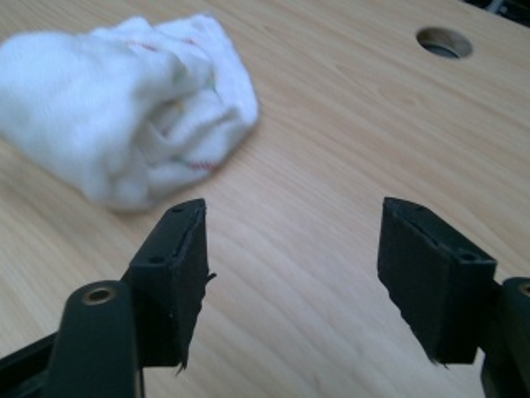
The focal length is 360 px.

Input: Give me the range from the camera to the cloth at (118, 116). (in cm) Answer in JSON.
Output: {"value_cm": 16.9}
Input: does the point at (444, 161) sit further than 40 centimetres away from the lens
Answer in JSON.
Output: {"value": false}
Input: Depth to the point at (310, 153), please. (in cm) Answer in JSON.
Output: {"value_cm": 22.7}
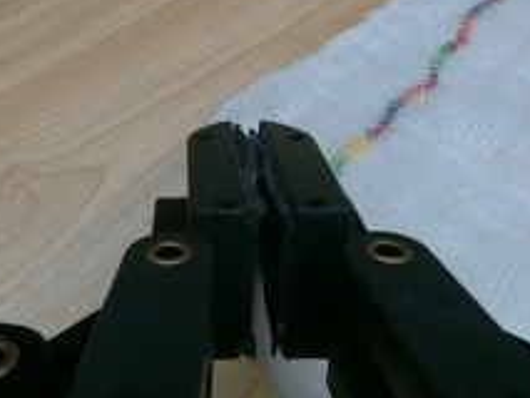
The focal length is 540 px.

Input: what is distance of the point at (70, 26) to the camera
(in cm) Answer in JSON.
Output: {"value_cm": 17.4}
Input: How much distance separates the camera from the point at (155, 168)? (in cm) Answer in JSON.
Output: {"value_cm": 15.4}
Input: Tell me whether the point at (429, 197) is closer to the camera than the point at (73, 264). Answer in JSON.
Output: {"value": false}
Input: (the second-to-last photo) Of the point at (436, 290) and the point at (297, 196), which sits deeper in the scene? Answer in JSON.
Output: {"value": "point at (297, 196)"}
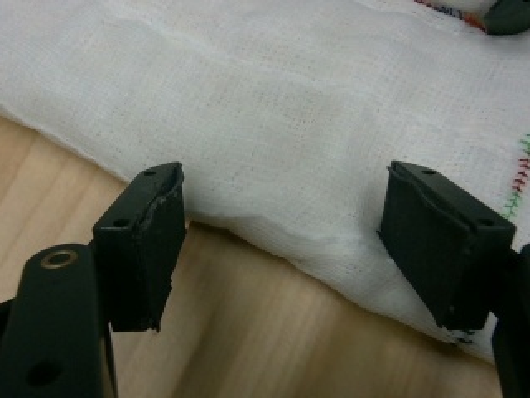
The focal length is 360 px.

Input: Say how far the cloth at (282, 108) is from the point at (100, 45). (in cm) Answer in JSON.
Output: {"value_cm": 7.3}
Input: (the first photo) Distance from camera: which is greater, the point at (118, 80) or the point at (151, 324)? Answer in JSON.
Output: {"value": "point at (118, 80)"}
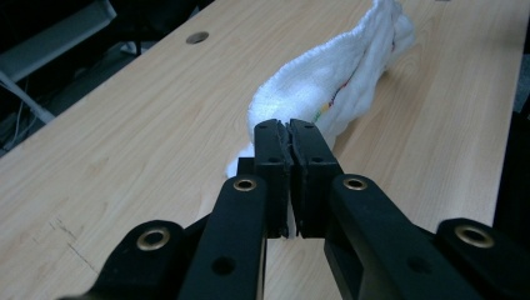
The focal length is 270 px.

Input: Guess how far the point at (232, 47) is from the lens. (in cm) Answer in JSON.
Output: {"value_cm": 49.8}
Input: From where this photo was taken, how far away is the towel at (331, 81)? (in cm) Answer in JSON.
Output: {"value_cm": 16.6}
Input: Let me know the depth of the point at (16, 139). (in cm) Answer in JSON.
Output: {"value_cm": 160.9}
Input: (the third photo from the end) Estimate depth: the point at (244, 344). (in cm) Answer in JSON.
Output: {"value_cm": 9.0}
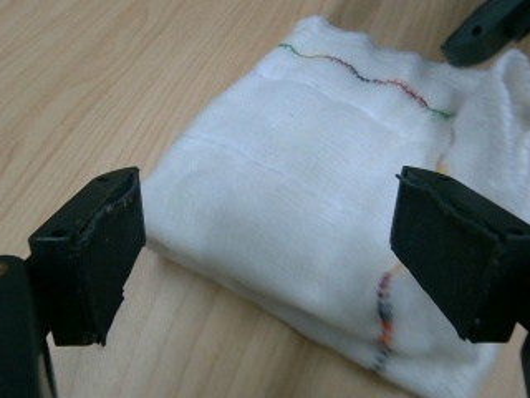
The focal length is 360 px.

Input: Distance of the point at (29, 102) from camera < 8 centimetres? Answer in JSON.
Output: {"value": false}
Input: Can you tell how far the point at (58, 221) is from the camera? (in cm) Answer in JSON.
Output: {"value_cm": 7.0}
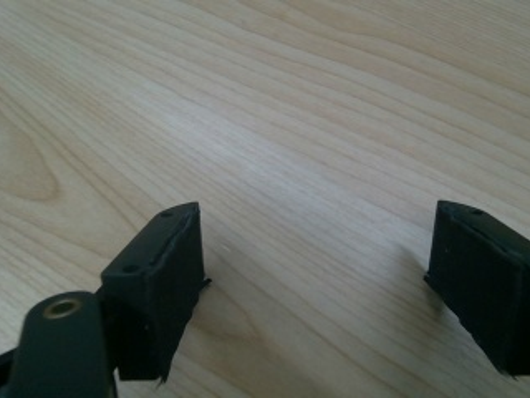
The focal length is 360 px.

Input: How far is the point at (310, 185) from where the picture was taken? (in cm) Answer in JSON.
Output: {"value_cm": 11.9}
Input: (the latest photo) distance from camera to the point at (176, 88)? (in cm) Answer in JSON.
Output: {"value_cm": 14.0}
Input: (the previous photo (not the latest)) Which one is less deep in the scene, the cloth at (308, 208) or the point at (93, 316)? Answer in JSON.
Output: {"value": "point at (93, 316)"}
